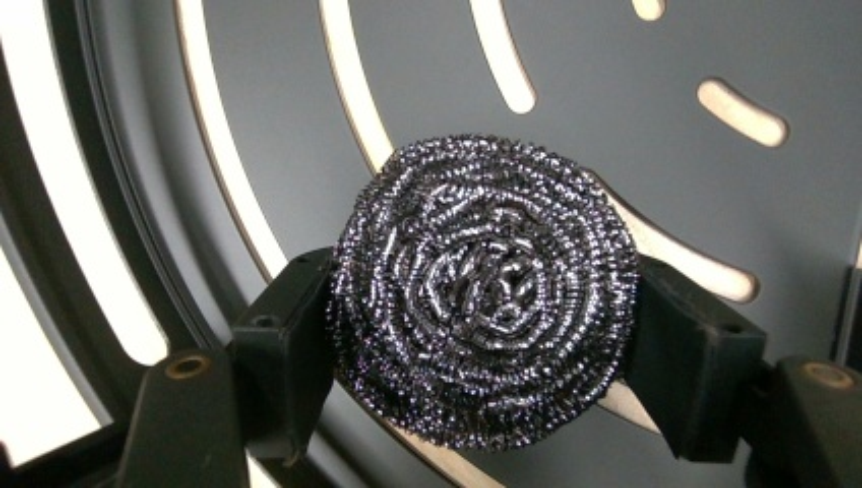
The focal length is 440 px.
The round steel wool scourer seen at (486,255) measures 5 cm across.
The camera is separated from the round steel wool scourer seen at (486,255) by 6 cm.
